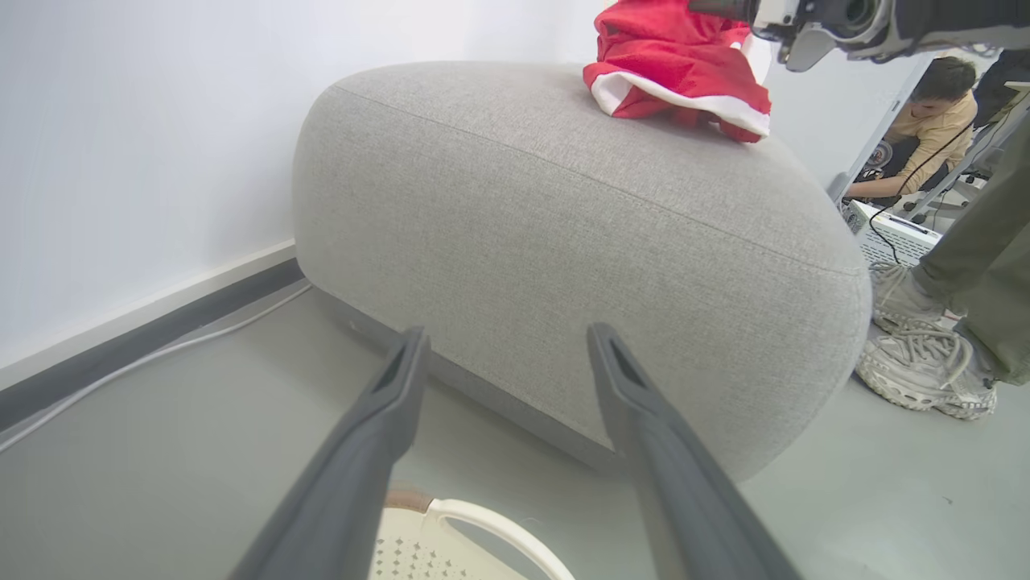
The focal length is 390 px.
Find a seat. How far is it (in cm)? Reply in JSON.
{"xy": [562, 242], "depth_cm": 30.3}
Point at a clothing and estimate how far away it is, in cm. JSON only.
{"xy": [676, 64], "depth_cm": 33.6}
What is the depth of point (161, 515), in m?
0.326
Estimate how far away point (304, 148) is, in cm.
38.3
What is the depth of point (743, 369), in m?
0.282
